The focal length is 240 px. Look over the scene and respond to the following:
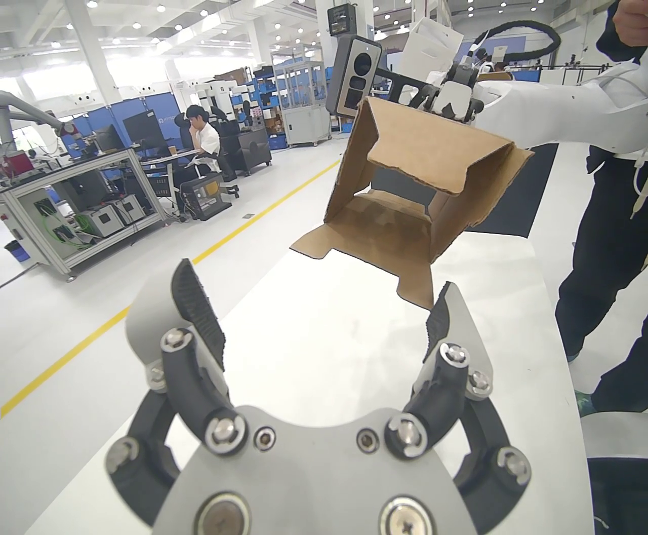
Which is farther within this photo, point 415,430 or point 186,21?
point 186,21

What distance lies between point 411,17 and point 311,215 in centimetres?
687.4

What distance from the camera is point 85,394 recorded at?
1.18 meters

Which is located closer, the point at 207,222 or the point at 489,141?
the point at 489,141

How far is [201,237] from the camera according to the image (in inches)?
97.86

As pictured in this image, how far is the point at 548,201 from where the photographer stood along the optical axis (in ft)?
6.72

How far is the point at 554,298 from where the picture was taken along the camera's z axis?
4.047ft

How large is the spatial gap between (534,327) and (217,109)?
4.83 meters

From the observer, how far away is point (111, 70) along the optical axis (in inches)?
198.78

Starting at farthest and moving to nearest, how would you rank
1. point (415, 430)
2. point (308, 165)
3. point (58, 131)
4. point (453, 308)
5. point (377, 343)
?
point (308, 165), point (58, 131), point (377, 343), point (453, 308), point (415, 430)

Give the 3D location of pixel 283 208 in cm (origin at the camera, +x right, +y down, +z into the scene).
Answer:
(-37.8, -71.4, 278.0)

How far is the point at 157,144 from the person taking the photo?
8.424 ft

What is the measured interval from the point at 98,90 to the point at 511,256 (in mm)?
8241

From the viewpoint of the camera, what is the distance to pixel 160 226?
2.97 meters

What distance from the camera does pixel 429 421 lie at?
2.62 inches

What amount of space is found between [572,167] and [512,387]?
3.77m

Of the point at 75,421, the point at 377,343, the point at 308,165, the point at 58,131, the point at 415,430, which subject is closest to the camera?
the point at 415,430

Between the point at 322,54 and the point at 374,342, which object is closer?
the point at 374,342

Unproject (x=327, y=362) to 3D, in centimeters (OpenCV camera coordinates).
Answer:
(1.9, 15.3, 40.1)

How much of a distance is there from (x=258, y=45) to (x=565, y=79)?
690.6 cm

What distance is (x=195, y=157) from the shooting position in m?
3.01

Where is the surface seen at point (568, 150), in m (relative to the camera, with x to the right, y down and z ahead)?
(3.479, -1.656, 3.036)

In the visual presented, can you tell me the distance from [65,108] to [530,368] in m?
8.74
